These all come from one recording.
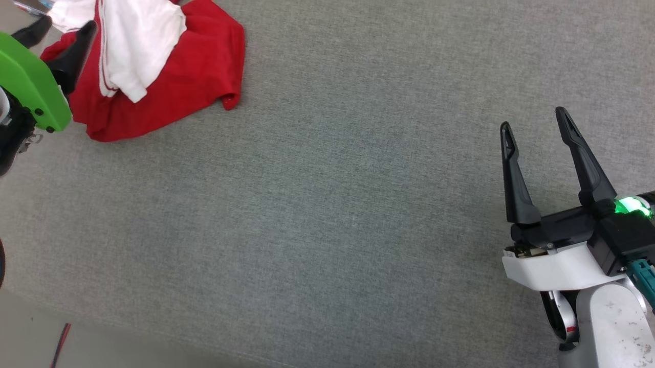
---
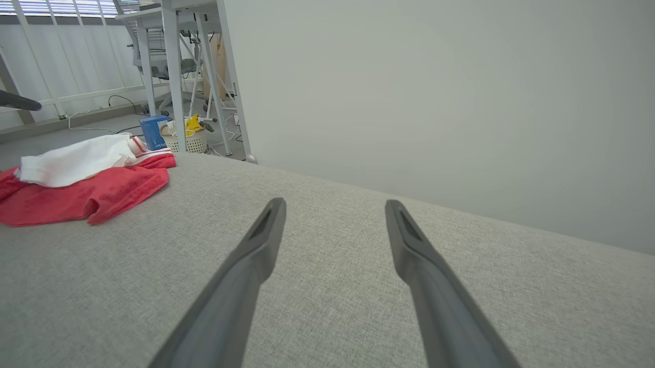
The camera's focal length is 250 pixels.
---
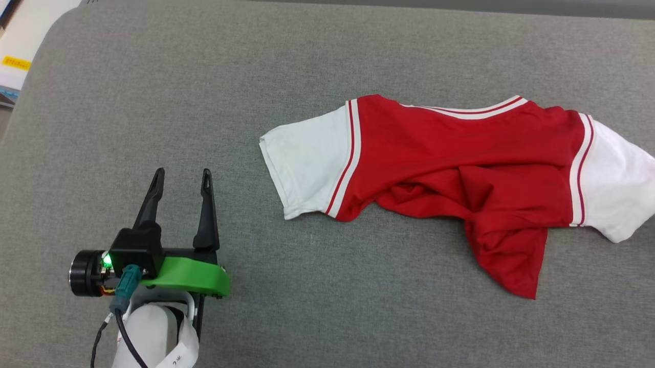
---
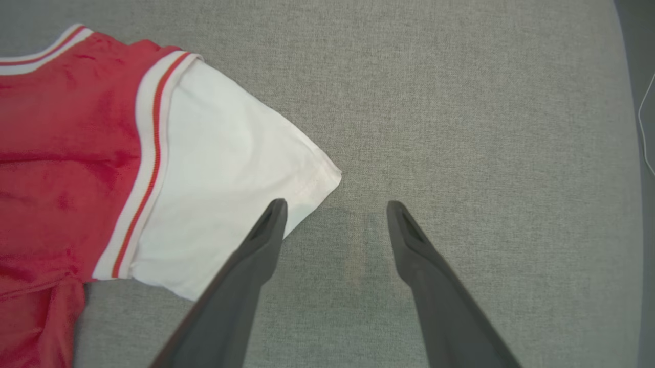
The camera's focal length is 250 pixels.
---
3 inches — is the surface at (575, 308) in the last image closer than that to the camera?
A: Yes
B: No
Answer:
B
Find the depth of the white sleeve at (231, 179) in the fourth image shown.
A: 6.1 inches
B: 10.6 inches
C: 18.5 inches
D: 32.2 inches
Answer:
A
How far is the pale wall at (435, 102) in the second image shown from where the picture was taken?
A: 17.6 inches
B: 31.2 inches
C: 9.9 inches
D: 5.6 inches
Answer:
A
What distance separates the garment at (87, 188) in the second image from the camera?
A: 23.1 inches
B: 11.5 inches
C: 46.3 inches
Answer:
B
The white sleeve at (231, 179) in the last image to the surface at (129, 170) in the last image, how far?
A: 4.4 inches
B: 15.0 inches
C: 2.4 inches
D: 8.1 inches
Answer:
C
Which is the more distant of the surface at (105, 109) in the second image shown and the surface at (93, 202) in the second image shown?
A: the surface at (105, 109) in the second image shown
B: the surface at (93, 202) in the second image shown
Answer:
A
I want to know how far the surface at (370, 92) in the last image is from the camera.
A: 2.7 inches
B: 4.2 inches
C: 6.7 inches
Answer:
C
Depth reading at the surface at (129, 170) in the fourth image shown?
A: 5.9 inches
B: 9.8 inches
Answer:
A
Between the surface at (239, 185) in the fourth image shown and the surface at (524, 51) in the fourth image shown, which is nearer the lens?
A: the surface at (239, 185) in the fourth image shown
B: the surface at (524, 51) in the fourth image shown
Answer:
A
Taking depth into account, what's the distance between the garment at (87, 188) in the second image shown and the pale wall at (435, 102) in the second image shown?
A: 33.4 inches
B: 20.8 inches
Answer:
B
